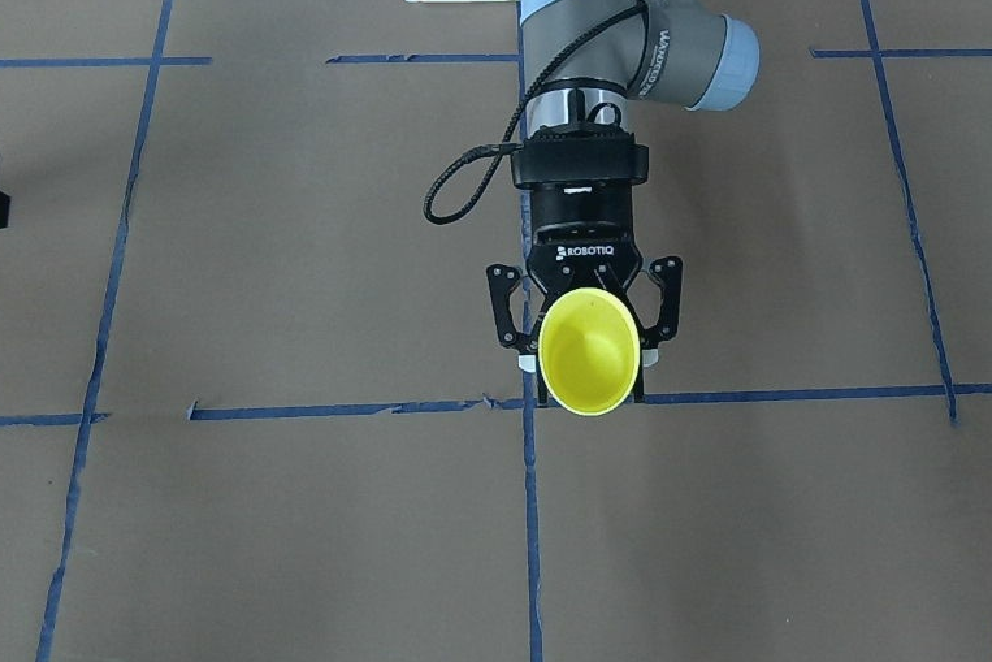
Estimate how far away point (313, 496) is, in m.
0.79
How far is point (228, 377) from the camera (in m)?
0.83
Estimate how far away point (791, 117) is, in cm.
97.8
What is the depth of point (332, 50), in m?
0.99
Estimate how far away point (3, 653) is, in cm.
72.6
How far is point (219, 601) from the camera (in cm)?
75.2
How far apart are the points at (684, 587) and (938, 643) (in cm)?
21.7
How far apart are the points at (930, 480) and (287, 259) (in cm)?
64.6
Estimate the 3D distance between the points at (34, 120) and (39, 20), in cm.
13.4
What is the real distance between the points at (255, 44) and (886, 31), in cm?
71.0
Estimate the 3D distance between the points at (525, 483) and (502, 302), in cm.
23.4
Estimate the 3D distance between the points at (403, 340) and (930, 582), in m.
0.52
